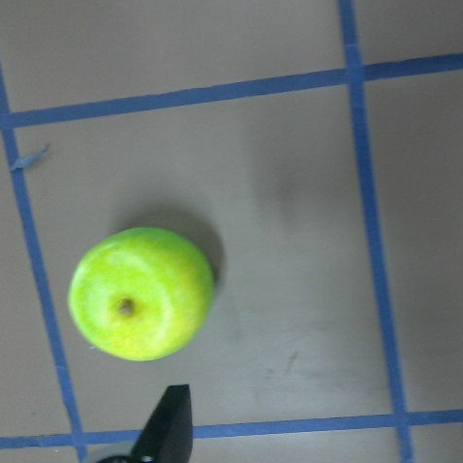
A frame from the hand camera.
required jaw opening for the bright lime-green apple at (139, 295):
8 centimeters
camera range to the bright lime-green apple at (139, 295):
26 centimeters
